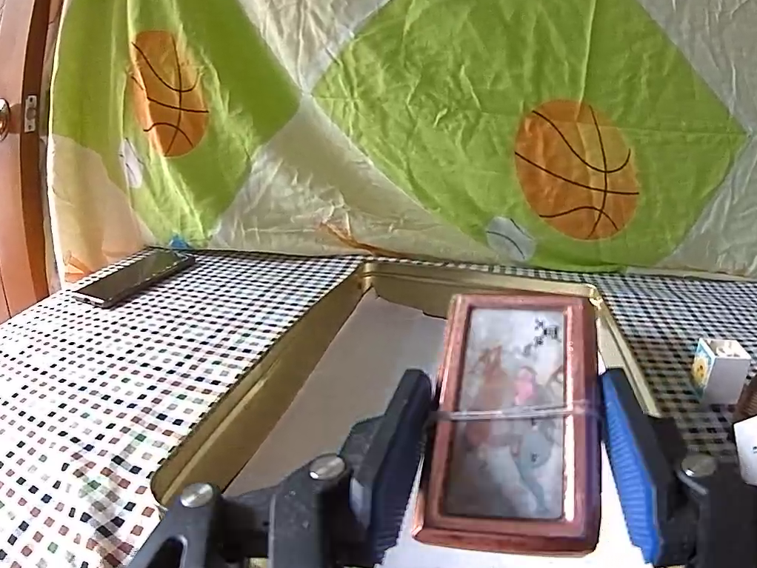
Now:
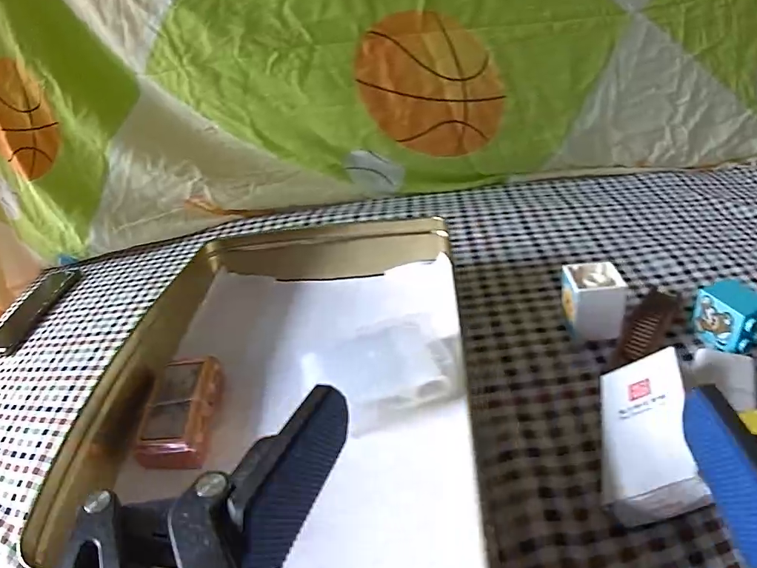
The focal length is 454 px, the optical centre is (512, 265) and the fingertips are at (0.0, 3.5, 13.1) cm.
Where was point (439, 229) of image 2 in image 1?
[592, 296]
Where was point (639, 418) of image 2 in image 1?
out of view
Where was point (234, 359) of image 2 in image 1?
[378, 375]
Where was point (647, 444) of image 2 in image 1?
out of view
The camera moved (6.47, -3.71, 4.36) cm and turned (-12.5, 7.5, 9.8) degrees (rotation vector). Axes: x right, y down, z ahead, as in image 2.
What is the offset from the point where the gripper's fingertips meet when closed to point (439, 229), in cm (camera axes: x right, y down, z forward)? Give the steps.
Match in image 1: (592, 296)
Lens distortion: small
Corrected for the turn = (592, 296) rotated by (12.5, -7.5, -9.8) degrees = (528, 188)
Parallax in x = 528 - 439 = 89 px
Pixels from centre = 528 - 512 = 16 px
Depth = (focal length * move right - pixels from centre * move ahead) / parallax = (454 * 6.47 - 16 * 4.36) / 89 = (2937.38 - 69.76) / 89 = 2867.62 / 89 = 32.2 cm
Right of the camera = (x - centre x) * depth / focal length = (439 - 512) * 32.2 / 454 = -5.2 cm
Down from the camera = (y - centre y) * depth / focal length = (229 - 265) * 32.2 / 454 = -2.6 cm
From the fingertips = (right, down, depth) - fingertips = (-5.2, -2.6, 32.2) - (0.0, 3.5, 13.1) = (-5.2, -6.1, 19.1) cm
Between the fingers? no
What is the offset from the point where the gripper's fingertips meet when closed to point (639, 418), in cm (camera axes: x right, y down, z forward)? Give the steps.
Match in image 1: out of view, so can't triangulate
Estimated depth: about 18.6 cm
Right of the camera: about 5.6 cm
Down from the camera: about 6.7 cm
From the fingertips = (right, down, depth) - fingertips = (5.6, 6.7, 18.6) - (0.0, 3.5, 13.1) = (5.6, 3.2, 5.5) cm
Between the fingers? no
